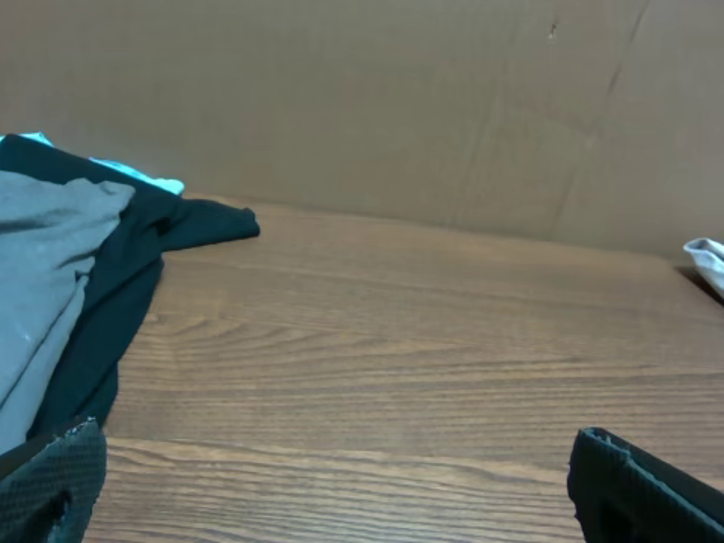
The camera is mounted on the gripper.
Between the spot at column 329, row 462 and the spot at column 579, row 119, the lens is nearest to the spot at column 329, row 462.
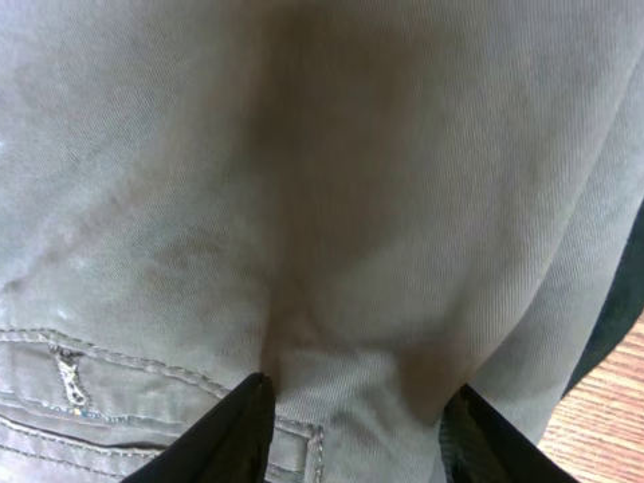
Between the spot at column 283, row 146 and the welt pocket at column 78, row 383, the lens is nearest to the spot at column 283, row 146.
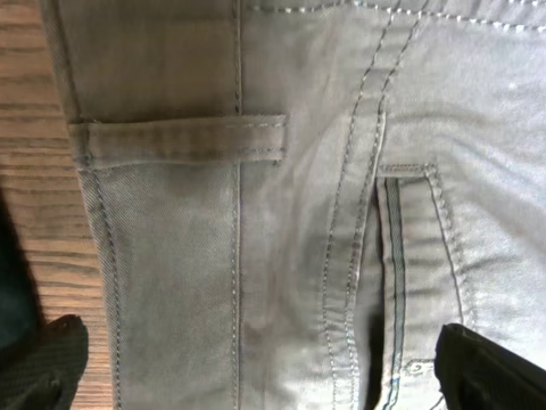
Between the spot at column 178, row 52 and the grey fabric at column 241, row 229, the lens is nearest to the spot at column 178, row 52.
